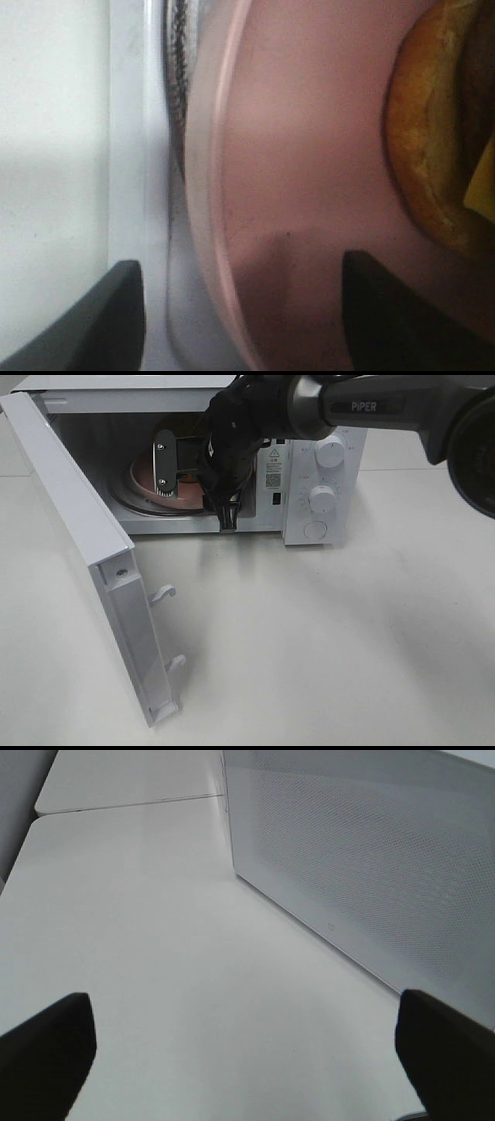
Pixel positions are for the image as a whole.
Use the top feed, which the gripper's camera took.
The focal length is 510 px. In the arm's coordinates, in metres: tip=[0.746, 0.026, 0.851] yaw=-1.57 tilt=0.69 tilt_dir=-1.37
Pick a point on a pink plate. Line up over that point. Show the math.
Pink plate: pixel (309, 136)
Going straight down, the gripper lands at: (151, 238)
Offset right in the picture ≈ 0.053 m
Offset up in the picture ≈ 0.027 m
Picture right, in the arm's axes = (cos(yaw), sin(yaw)) = (cos(-1.57), sin(-1.57)) = (0.001, -1.000)
Picture up, in the arm's axes = (-sin(yaw), cos(yaw)) = (1.000, 0.001)
Move = offset right × picture right + offset up × picture up = 0.053 × (0.001, -1.000) + 0.027 × (1.000, 0.001) = (0.027, -0.053) m
Target = tip + move = (0.746, 0.026) + (0.027, -0.053) = (0.773, -0.027) m
Length of the move = √(0.027² + (-0.053)²) = 0.059 m
Lined up before moving (within 0.02 m)? 0.059 ≥ 0.02, so no
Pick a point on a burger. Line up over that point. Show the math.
Burger: pixel (471, 116)
Going straight down, the gripper lands at: (151, 238)
Offset right in the picture ≈ 0.096 m
Offset up in the picture ≈ 0.033 m
Picture right, in the arm's axes = (cos(yaw), sin(yaw)) = (cos(-1.57), sin(-1.57)) = (0.001, -1.000)
Picture up, in the arm's axes = (-sin(yaw), cos(yaw)) = (1.000, 0.001)
Move = offset right × picture right + offset up × picture up = 0.096 × (0.001, -1.000) + 0.033 × (1.000, 0.001) = (0.033, -0.096) m
Target = tip + move = (0.746, 0.026) + (0.033, -0.096) = (0.779, -0.070) m
Length of the move = √(0.033² + (-0.096)²) = 0.102 m
Lined up before moving (within 0.02 m)? 0.102 ≥ 0.02, so no
